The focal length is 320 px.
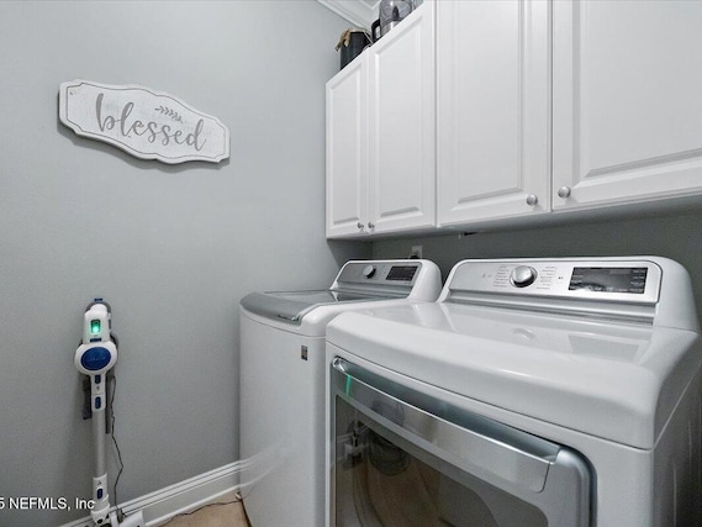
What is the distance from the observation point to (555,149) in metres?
0.93

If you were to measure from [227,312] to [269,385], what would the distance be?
1.95ft

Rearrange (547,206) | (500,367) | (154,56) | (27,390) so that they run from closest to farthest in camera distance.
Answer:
(500,367), (547,206), (27,390), (154,56)

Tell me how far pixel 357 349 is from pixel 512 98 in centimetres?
93

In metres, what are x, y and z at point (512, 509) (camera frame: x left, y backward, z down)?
(-0.25, -0.48, 0.38)

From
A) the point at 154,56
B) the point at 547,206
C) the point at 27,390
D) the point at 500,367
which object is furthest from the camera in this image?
the point at 154,56

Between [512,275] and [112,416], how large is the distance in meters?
1.65

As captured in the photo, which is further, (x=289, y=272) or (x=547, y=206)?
(x=289, y=272)

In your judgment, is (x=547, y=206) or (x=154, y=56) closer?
(x=547, y=206)

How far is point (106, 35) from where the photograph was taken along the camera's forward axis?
129 centimetres

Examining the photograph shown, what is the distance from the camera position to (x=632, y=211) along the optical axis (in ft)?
3.07

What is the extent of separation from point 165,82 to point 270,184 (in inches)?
24.7

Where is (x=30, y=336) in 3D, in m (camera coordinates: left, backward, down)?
(1.17, -1.16, 0.27)

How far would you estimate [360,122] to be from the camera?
1617 mm

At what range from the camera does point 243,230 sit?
1632mm

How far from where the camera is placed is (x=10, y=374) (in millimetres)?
1133

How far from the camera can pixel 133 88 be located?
1.33m

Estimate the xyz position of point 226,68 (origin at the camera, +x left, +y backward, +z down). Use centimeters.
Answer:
(62, -159, -98)

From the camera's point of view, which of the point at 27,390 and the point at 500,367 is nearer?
the point at 500,367

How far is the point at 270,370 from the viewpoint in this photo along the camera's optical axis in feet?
3.64

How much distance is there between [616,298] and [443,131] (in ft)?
2.63

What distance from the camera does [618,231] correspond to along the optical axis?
3.59 feet

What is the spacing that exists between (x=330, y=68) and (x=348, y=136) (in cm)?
55
